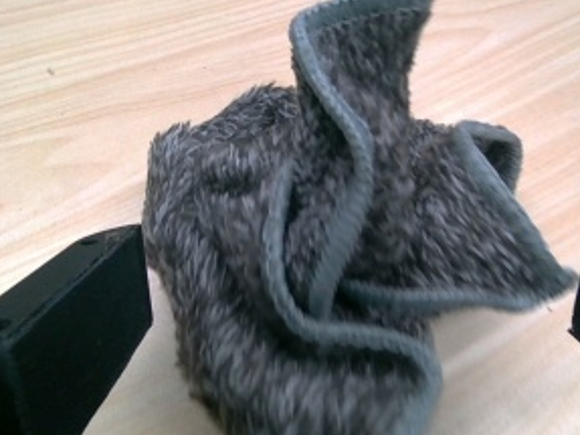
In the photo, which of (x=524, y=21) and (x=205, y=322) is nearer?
(x=205, y=322)

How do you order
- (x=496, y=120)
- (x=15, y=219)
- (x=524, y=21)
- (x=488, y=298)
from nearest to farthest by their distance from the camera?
(x=488, y=298) < (x=15, y=219) < (x=496, y=120) < (x=524, y=21)

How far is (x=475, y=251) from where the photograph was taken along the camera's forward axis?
9.8 cm

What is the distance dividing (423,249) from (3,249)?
14.7 cm

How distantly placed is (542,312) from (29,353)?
0.152 metres

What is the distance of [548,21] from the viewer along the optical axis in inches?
9.15

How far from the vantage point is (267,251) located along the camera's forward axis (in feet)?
0.297

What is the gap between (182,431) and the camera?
0.131 m

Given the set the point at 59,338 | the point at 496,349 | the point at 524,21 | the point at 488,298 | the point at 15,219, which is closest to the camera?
the point at 59,338

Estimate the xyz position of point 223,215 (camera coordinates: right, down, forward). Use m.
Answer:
(-0.015, 0.000, 0.102)

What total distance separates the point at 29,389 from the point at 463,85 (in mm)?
207

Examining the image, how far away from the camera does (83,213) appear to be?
171 millimetres

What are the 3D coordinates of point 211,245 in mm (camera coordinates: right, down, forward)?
(-19, 7, 107)

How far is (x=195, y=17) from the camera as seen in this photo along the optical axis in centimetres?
23.1

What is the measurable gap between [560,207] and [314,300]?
13.4 cm

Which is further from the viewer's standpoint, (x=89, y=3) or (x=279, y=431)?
(x=89, y=3)

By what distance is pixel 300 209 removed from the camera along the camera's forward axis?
9.4cm

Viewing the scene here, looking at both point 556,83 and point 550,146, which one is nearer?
point 550,146

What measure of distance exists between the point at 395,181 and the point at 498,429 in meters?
0.093

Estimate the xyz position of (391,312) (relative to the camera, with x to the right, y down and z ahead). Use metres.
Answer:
(0.023, 0.021, 0.097)

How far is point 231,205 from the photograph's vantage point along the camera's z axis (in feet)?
0.334

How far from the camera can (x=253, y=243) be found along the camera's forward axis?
0.308 feet

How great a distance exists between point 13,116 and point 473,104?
205 millimetres
